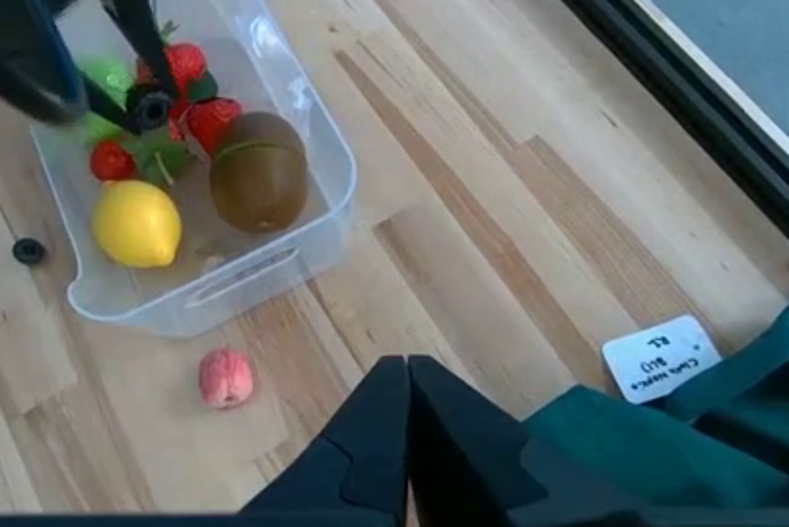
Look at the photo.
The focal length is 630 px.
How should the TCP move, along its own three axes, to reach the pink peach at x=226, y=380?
left 7.3 cm, then down 11.2 cm, then forward 19.6 cm

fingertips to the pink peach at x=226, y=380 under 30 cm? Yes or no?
yes

